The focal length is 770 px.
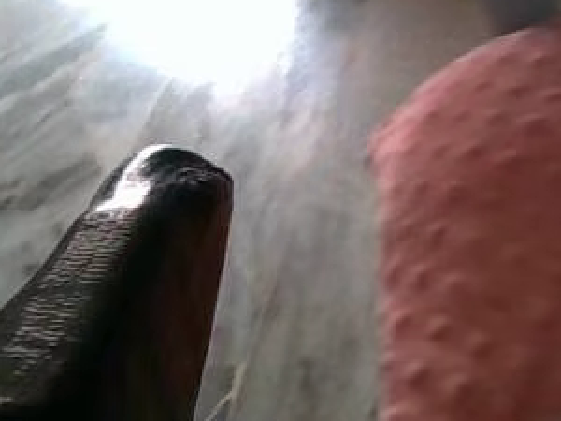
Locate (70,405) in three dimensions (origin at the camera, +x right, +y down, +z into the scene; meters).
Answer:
(-0.016, 0.015, 0.064)

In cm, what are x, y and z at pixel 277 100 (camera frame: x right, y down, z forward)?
(-0.3, -15.4, 107.3)

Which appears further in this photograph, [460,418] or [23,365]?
[460,418]

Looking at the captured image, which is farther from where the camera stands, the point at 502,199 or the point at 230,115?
the point at 230,115

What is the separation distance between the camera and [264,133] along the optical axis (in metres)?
1.036

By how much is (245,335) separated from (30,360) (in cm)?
79.9

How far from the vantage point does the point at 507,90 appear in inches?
13.95

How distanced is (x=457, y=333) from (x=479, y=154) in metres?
0.085

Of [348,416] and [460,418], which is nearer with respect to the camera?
[460,418]

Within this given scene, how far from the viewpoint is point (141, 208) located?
0.085m

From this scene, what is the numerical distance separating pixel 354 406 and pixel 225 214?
68.3 cm

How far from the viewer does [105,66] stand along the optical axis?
133.4 centimetres

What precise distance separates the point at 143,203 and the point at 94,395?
0.025m

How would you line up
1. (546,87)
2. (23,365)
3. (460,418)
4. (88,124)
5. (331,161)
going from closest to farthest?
1. (23,365)
2. (460,418)
3. (546,87)
4. (331,161)
5. (88,124)

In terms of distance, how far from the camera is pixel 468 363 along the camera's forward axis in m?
0.296

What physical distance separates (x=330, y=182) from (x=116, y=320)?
0.864 m

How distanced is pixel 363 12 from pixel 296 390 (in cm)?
59.1

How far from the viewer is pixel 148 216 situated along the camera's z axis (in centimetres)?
8.4

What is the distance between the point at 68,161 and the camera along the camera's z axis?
119.0 centimetres

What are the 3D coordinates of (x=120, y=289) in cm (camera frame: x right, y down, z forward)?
(-1.4, 0.7, 7.3)

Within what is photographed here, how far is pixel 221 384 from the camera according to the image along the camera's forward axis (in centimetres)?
83.5

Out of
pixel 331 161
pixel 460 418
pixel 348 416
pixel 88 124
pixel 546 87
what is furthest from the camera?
pixel 88 124

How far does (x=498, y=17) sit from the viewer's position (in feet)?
1.381
